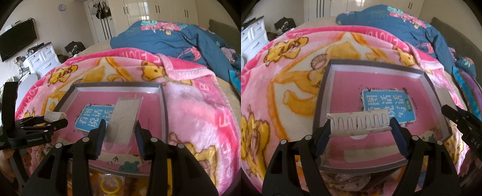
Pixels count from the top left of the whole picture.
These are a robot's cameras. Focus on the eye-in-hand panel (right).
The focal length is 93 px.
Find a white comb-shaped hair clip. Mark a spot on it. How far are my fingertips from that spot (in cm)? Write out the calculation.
Where the fingertips would meet: pixel (361, 120), depth: about 13.1 cm
White comb-shaped hair clip: pixel (358, 123), depth: about 9.7 cm
Forward = object depth - fingertip depth = 9.7 - 13.1 = -3.4 cm
Right of the fingertips: about -0.3 cm
Down from the fingertips: about -0.6 cm
Total distance = sqrt(forward^2 + right^2 + down^2) = sqrt((-3.4)^2 + (-0.3)^2 + (-0.6)^2) = 3.5 cm
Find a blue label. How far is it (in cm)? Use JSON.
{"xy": [388, 105], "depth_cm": 19.4}
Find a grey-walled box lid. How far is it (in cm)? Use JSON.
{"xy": [325, 90], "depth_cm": 17.3}
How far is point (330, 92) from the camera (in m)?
0.191
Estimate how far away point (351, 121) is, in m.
0.097
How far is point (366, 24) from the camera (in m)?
0.377
